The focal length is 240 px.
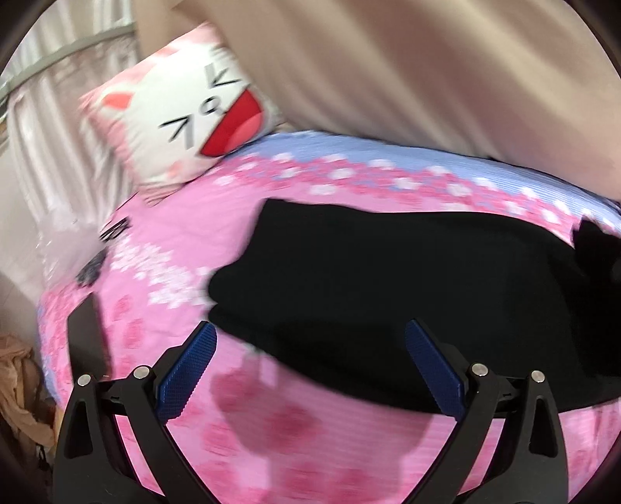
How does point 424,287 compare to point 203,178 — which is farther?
point 203,178

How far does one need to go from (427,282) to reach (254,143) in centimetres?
49.8

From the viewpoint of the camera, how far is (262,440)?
12.8cm

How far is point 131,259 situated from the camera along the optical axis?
289 millimetres

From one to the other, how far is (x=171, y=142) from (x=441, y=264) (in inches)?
18.47

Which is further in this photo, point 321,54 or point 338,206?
point 321,54

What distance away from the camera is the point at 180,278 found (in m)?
0.248

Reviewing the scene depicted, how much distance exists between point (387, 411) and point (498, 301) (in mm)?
136

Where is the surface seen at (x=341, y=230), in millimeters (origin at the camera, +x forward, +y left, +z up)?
(242, -34, 22)

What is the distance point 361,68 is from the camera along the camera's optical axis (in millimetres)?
314

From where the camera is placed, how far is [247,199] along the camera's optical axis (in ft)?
1.138

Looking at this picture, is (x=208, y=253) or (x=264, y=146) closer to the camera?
(x=208, y=253)

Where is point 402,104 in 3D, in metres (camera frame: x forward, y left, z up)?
(0.343, -0.167, 0.263)

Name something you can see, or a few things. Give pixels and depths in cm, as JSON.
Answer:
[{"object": "pink flowered bedspread", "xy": [310, 457], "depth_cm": 11.8}, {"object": "beige curtain", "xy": [427, 66], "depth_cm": 25.2}, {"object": "pants", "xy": [407, 294], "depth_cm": 18.5}, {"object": "pillow", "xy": [186, 112], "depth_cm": 35.1}]

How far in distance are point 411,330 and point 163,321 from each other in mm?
228

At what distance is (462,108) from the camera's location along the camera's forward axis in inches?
11.23

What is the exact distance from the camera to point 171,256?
27.9 centimetres

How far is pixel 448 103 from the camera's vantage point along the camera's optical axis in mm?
294
